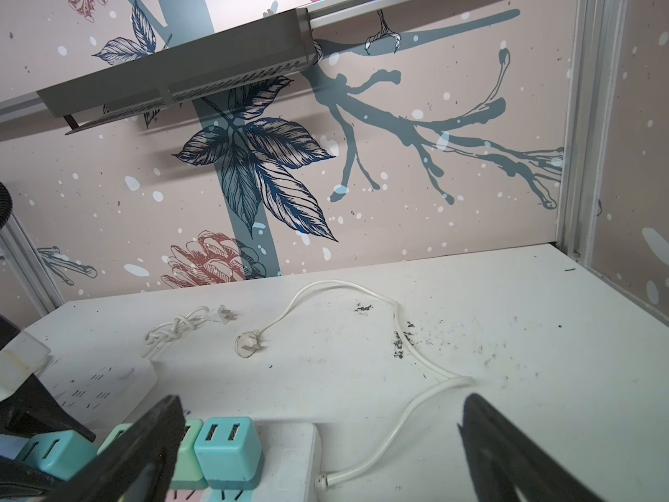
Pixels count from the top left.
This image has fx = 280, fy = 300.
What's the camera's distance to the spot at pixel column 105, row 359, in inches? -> 17.8 in, roughly.
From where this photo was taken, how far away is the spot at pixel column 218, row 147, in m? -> Somewhere near 0.559 m.
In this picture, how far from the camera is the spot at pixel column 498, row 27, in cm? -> Looks like 44.3 cm.
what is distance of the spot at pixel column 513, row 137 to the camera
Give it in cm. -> It's 49.9 cm away.
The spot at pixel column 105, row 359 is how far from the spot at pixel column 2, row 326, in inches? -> Approximately 14.8 in.
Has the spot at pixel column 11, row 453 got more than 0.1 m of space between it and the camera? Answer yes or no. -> Yes.
